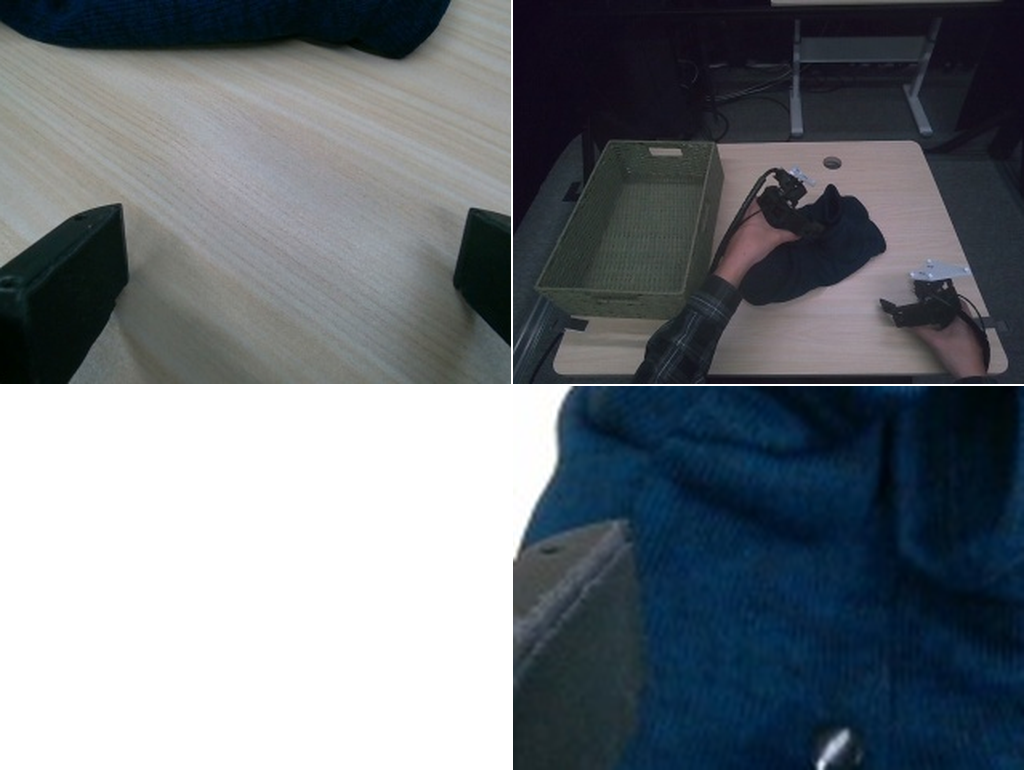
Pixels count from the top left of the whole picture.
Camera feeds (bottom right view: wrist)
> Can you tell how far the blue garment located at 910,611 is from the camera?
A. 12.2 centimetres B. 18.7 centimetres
B
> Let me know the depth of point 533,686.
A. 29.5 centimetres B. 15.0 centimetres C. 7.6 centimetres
C
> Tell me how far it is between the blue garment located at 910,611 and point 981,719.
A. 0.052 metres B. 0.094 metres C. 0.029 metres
C
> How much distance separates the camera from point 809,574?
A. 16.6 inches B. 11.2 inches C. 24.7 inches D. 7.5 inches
D
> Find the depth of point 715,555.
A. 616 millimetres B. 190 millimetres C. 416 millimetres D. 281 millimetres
B
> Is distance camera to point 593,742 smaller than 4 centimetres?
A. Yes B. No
B
